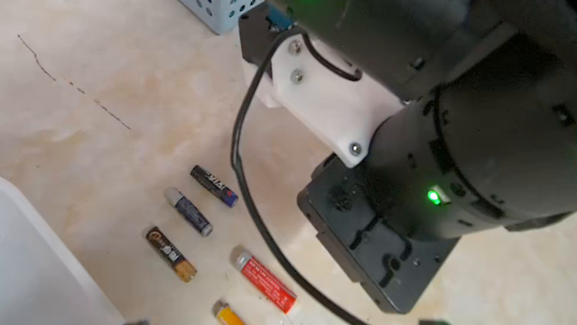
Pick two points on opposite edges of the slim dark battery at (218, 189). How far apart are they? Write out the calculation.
Actual size ≈ 4.2 cm
Edge pixels: (192, 168), (234, 202)
Size in the image = sqrt((234 - 192)^2 + (202 - 168)^2) = 54 px
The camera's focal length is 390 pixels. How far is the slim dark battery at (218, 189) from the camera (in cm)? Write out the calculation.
Depth = focal length * actual size / size in the image = 390 * 4.2 / 54 = 30.3 cm
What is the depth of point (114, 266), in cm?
27.2
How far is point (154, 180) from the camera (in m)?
0.312
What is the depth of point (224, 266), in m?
0.284
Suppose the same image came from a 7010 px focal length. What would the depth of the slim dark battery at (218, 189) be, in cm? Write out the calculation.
Depth = focal length * actual size / size in the image = 7010 * 4.2 / 54 = 545.2 cm
